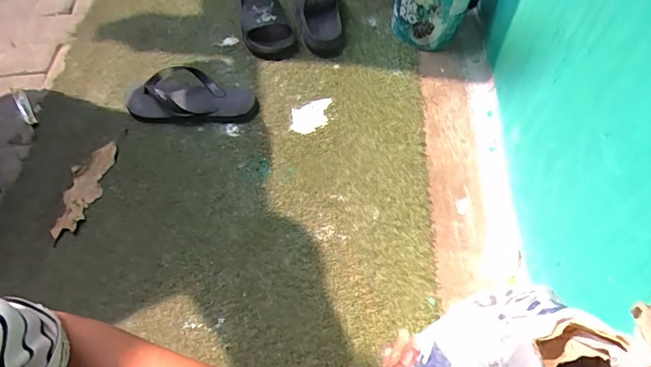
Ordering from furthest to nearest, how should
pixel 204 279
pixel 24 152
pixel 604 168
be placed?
1. pixel 24 152
2. pixel 204 279
3. pixel 604 168

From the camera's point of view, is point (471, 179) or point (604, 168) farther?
point (471, 179)

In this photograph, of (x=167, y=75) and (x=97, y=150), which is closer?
(x=97, y=150)

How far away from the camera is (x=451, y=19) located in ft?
2.869

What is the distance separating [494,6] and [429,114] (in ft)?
1.027

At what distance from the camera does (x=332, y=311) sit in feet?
1.928

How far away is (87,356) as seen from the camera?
12.80 inches

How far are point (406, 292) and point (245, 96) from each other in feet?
1.620

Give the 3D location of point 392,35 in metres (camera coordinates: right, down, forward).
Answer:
(0.148, -0.325, 0.939)

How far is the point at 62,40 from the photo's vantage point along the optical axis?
1.156 metres

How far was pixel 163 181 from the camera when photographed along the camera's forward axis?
0.723 m

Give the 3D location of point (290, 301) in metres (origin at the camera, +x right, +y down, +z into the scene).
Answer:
(-0.048, 0.165, 0.597)

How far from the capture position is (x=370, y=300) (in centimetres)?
59.8

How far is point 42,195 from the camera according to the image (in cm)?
75.6

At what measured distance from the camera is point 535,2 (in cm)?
70.3

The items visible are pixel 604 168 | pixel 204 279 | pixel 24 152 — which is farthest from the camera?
pixel 24 152

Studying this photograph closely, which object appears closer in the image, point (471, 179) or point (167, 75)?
point (471, 179)

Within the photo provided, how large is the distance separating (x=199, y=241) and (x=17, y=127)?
1.751 feet

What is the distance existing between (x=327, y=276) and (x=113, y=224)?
363mm

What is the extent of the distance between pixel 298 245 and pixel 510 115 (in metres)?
0.431

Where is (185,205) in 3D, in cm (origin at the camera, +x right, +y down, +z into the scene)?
(-23.0, 3.5, 70.0)

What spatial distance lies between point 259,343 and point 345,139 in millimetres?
379

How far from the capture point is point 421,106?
830 millimetres
